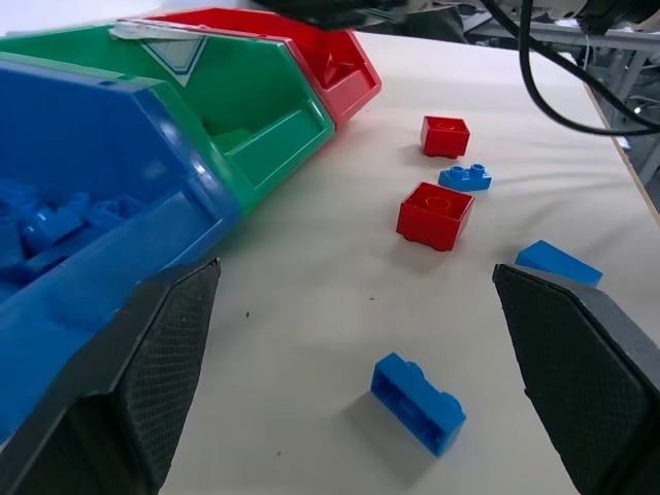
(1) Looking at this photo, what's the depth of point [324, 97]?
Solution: 10.8 in
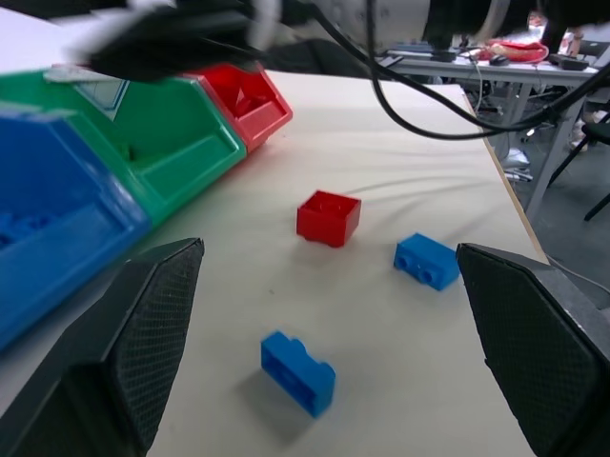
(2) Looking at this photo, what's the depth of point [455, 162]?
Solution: 14.3 in
